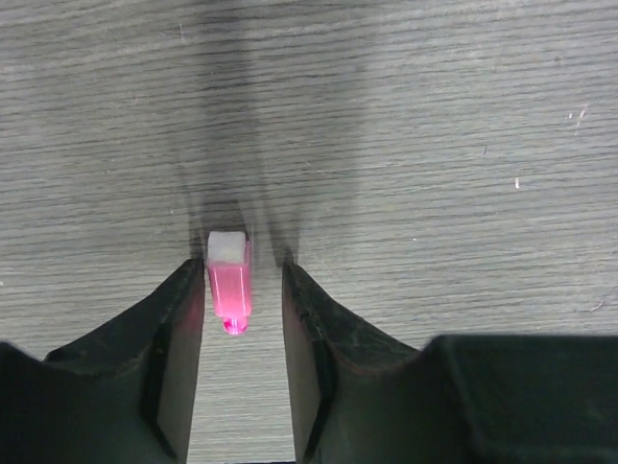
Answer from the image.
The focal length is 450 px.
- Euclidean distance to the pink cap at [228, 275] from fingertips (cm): 0.8
